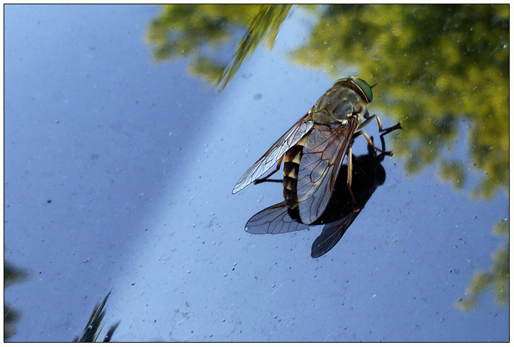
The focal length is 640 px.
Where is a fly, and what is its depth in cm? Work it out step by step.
Pixel: (318, 148)
Edge pixels: (285, 203), (366, 83)
Apparent size = √((366 − 285)² + (203 − 83)²) = 145 px
Actual size ≈ 2.0 cm
Depth = focal length × actual size / apparent size = 640 × 2.0 / 145 = 8.8 cm
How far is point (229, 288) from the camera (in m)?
0.082
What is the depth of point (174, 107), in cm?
9.5
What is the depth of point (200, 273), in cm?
8.3
